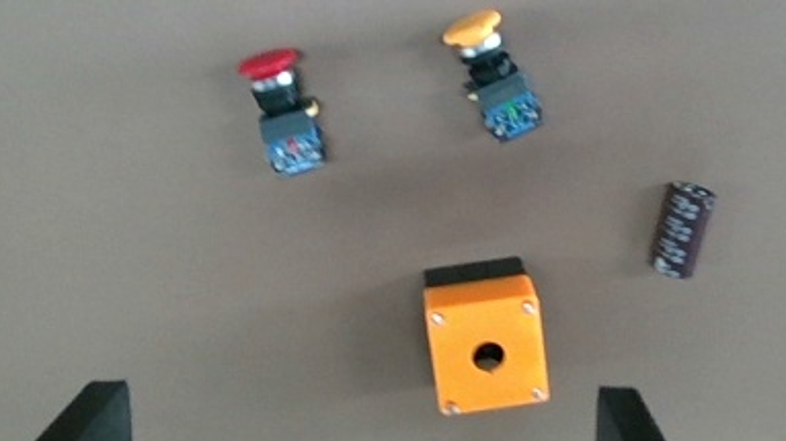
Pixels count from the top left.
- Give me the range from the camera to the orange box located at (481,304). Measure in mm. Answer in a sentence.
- The estimated depth of the orange box located at (481,304) from the camera is 507 millimeters.
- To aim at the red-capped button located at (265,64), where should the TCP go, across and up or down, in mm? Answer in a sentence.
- In the plane perpendicular to the gripper's axis, the tool must move to align with the red-capped button located at (265,64) by 85 millimeters to the left and 54 millimeters up.
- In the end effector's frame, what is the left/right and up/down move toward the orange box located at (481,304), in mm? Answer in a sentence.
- Aligning the claw with the orange box located at (481,304) in the gripper's own frame takes 51 millimeters to the right and 99 millimeters down.
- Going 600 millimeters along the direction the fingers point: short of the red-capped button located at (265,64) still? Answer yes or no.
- no
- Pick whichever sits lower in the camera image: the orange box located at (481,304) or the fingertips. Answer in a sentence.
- The fingertips are lower in the camera image.
